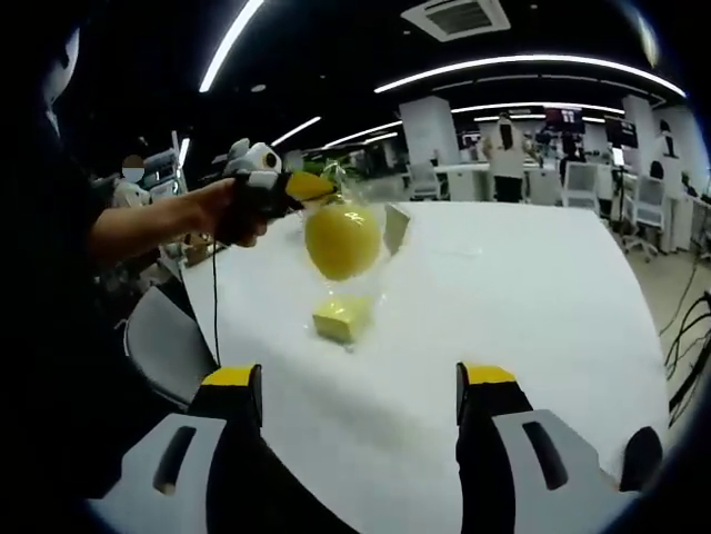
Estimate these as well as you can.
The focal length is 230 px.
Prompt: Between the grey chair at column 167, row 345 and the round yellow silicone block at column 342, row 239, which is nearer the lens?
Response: round yellow silicone block

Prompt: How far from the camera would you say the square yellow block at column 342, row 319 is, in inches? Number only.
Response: 14.9

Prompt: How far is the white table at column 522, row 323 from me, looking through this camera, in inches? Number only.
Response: 12.0

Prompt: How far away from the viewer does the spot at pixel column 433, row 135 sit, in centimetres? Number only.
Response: 485.0

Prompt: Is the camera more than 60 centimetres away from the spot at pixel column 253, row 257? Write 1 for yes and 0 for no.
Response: 1

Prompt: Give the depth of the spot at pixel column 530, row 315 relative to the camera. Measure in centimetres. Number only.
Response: 31.0

